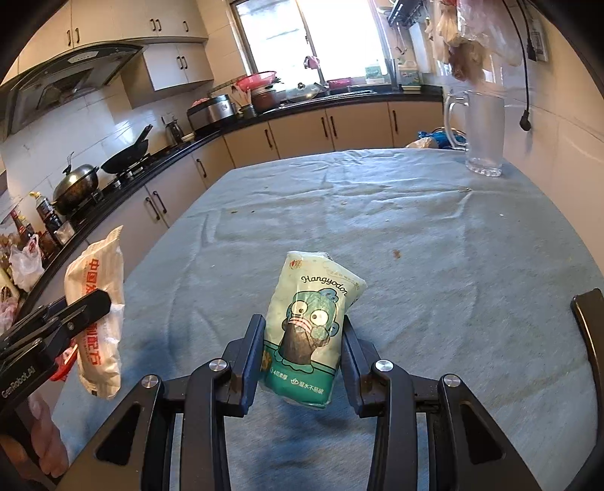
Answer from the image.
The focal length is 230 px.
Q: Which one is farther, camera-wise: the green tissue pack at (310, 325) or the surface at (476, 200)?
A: The surface at (476, 200)
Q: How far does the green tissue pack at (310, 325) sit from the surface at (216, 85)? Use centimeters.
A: 227.2 cm
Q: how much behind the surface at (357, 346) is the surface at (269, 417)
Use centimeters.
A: 3.6 cm
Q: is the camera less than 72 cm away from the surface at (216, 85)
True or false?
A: False
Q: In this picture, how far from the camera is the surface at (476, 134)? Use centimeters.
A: 27.0 cm
